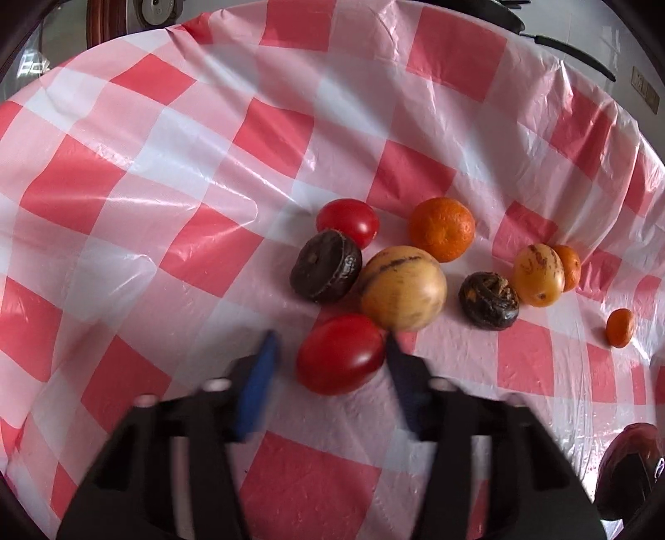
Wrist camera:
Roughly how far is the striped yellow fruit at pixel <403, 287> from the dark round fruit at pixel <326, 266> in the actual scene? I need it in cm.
4.1
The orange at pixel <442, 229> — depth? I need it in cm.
14.8
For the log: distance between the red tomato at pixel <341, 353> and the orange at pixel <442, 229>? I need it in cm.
10.1
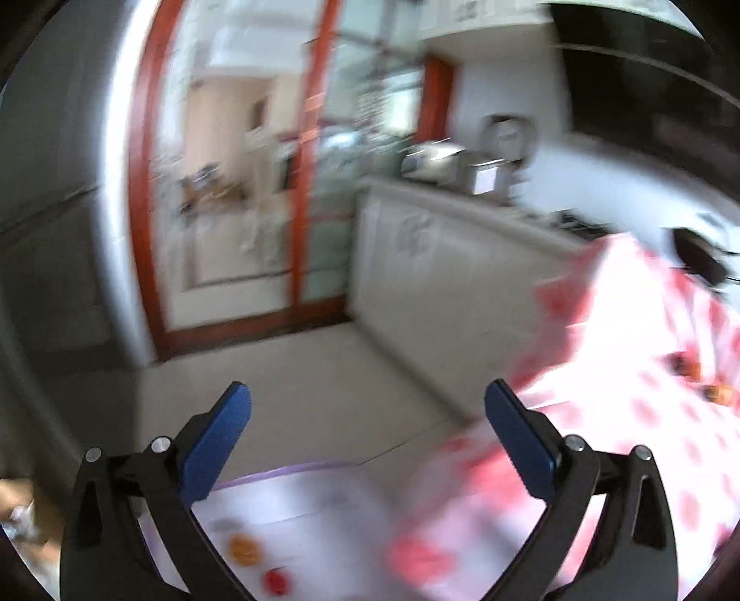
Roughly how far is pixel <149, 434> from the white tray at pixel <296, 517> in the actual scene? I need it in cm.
84.9
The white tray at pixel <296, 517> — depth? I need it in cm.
28.7
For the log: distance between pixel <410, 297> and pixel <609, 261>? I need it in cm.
88.3
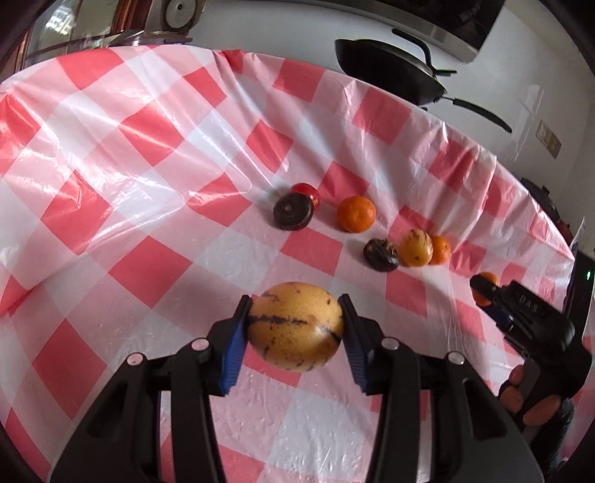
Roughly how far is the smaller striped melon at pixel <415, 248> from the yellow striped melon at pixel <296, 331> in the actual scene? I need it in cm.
20.9
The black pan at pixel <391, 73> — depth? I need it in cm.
35.6
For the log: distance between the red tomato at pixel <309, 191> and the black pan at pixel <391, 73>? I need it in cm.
37.3
